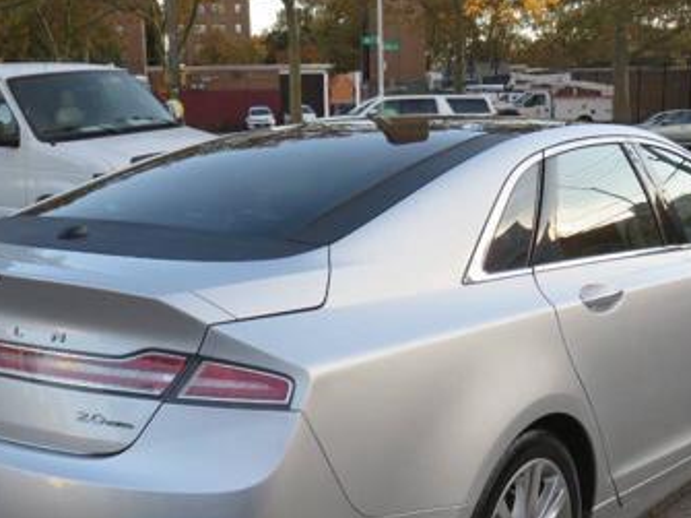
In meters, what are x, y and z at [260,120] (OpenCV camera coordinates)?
(-3.73, -6.07, 48.33)

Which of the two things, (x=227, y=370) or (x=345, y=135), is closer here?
(x=227, y=370)

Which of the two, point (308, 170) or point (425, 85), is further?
point (425, 85)

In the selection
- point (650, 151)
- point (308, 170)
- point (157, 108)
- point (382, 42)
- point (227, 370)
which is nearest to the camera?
point (227, 370)

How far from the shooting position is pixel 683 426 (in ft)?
12.6

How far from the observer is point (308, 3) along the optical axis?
57.5m

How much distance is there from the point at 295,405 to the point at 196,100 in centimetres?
6734

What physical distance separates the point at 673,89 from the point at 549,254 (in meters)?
55.6

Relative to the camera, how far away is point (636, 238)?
379cm

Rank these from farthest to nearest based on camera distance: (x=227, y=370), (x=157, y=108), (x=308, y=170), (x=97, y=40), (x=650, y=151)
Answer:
(x=97, y=40)
(x=157, y=108)
(x=650, y=151)
(x=308, y=170)
(x=227, y=370)

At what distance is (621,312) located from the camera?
3.44 meters

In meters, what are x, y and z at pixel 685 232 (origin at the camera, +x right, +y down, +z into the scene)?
(1.28, -0.10, 4.09)

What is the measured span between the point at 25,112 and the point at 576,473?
8.29m

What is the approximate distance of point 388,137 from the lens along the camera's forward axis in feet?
12.0

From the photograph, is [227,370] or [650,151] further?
[650,151]

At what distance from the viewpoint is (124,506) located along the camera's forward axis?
2342 mm

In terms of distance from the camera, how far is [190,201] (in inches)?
132

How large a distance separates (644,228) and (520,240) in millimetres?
826

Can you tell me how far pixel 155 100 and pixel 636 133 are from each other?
785 cm

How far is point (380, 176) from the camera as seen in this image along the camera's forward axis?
10.6 ft

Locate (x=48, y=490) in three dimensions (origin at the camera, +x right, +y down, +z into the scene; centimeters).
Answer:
(-67, 52, 244)

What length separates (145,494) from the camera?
2328mm

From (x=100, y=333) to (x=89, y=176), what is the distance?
7.44m
